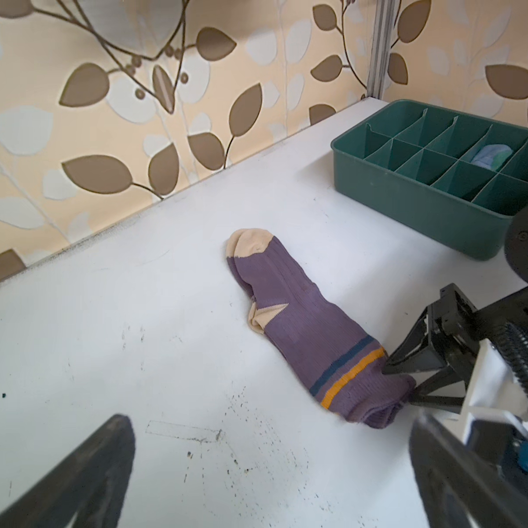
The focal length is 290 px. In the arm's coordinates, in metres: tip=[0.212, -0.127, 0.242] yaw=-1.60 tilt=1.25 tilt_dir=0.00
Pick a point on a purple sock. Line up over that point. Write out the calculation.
Purple sock: at (307, 320)
Where the gripper would land: (297, 525)
Gap right in the picture ≈ 0.027 m
Gap up in the picture ≈ 0.191 m
Picture right, in the arm's axes = (cos(yaw), sin(yaw)) = (cos(-1.60), sin(-1.60)) = (-0.029, -1.000)
Picture up, in the arm's axes = (-sin(yaw), cos(yaw)) = (1.000, -0.029)
Move = gap right × picture right + gap up × picture up = 0.027 × (-0.029, -1.000) + 0.191 × (1.000, -0.029) = (0.190, -0.033) m
Target = tip + move = (0.212, -0.127) + (0.190, -0.033) = (0.402, -0.160) m
Length of the move = √(0.190² + (-0.033)²) = 0.193 m
Lined up to begin with (within 0.02 m)? 0.193 ≥ 0.02, so no
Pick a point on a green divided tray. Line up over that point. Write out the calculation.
Green divided tray: at (399, 192)
Where the gripper would land: (297, 525)
Gap right in the picture ≈ 0.185 m
Gap up in the picture ≈ 0.360 m
Picture right, in the arm's axes = (cos(yaw), sin(yaw)) = (cos(-1.60), sin(-1.60)) = (-0.029, -1.000)
Picture up, in the arm's axes = (-sin(yaw), cos(yaw)) = (1.000, -0.029)
Move = gap right × picture right + gap up × picture up = 0.185 × (-0.029, -1.000) + 0.360 × (1.000, -0.029) = (0.355, -0.195) m
Target = tip + move = (0.212, -0.127) + (0.355, -0.195) = (0.567, -0.322) m
Length of the move = √(0.355² + (-0.195)²) = 0.405 m
Lined up to begin with (within 0.02 m)? 0.405 ≥ 0.02, so no
